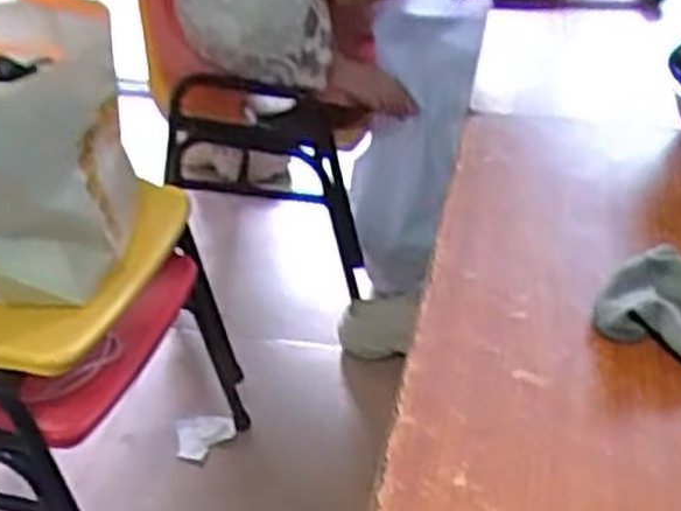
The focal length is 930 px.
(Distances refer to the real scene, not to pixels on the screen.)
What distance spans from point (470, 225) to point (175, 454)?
0.75 meters

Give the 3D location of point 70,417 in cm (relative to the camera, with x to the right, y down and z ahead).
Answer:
(-27.0, 16.2, 92.7)

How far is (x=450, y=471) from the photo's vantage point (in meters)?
0.48

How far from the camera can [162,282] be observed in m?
1.12

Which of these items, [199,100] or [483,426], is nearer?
[483,426]

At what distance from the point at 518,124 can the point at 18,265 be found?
496mm

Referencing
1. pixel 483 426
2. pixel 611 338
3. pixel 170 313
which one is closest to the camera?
pixel 483 426

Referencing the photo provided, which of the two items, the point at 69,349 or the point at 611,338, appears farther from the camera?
the point at 69,349

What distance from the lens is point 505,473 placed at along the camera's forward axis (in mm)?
478

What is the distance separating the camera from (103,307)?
2.935ft

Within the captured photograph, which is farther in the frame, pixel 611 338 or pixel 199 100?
pixel 199 100

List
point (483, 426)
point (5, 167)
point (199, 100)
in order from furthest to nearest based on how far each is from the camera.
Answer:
point (199, 100)
point (5, 167)
point (483, 426)

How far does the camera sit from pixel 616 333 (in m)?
0.56

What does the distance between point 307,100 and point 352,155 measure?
16.2 cm

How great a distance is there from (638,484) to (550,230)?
240 mm

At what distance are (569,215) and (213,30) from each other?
70.1 cm

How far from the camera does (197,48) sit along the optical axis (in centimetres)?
129.9

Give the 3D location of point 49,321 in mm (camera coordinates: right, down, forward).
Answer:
(-284, 65, 910)

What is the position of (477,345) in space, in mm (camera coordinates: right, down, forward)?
(83, 55, 559)

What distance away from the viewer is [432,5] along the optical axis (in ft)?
4.22

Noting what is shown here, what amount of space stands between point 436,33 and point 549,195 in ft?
2.23

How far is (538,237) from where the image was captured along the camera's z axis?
25.89 inches

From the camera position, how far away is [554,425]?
50.6 cm
